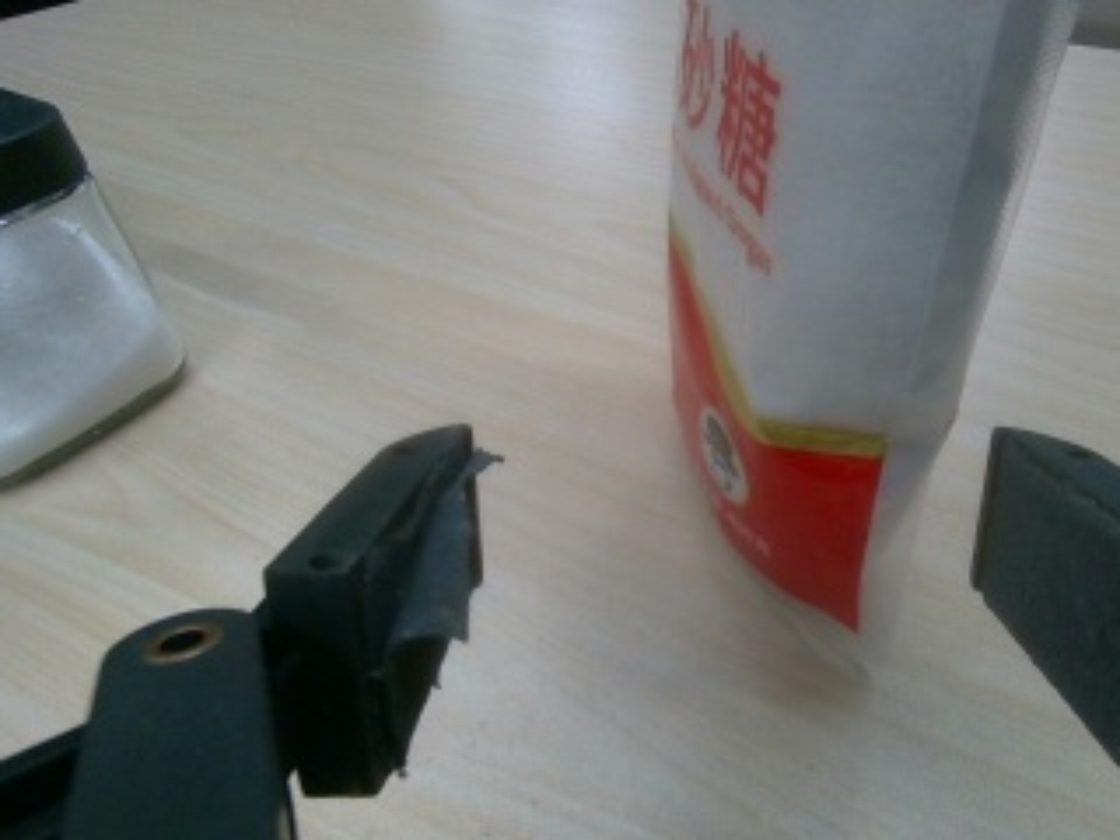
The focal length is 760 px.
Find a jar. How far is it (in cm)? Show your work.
Position in the image: (26, 295)
Edge pixels: (50, 106), (50, 456)
Size in pixels = 456 − 106 = 350 px
Real size ≈ 9.2 cm
Depth = focal length × real size / size in pixels = 760 × 9.2 / 350 = 20.0 cm
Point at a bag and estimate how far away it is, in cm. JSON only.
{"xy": [827, 229], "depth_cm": 10.7}
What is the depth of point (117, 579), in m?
0.186
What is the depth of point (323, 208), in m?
0.326
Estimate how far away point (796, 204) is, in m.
0.109
